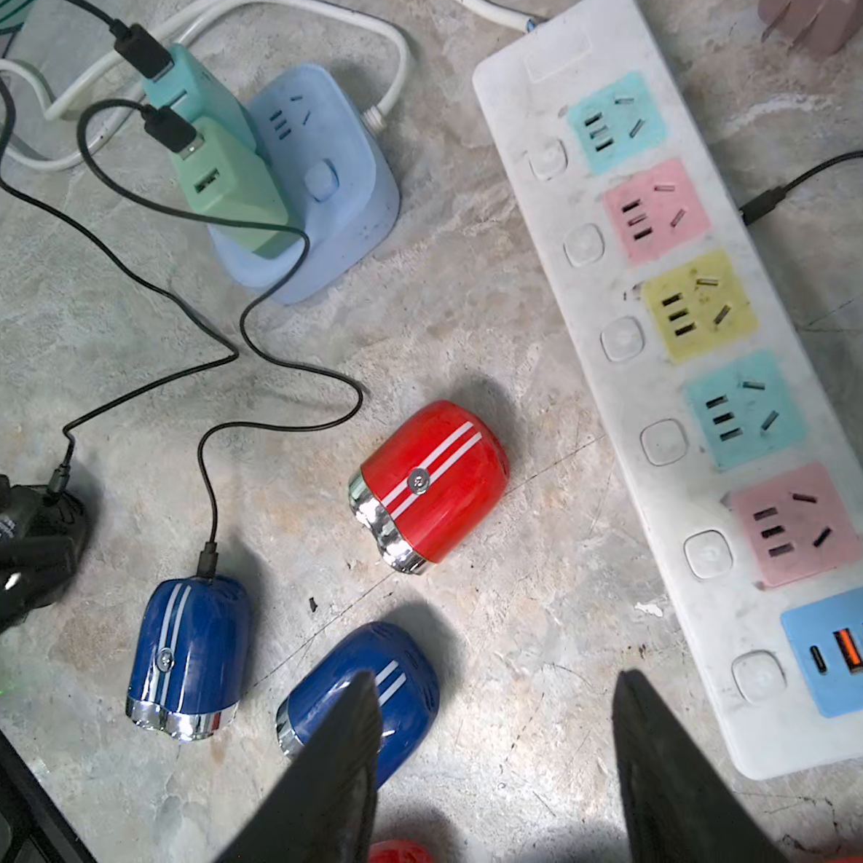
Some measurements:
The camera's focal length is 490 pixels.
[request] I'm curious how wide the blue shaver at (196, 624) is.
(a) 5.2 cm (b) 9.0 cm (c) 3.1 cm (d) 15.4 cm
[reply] a
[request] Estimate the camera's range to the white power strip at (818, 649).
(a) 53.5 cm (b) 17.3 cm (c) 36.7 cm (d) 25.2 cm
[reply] b
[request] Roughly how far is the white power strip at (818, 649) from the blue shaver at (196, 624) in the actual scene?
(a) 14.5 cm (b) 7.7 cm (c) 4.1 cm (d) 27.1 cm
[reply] d
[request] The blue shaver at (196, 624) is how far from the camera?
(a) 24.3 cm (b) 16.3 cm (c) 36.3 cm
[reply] a
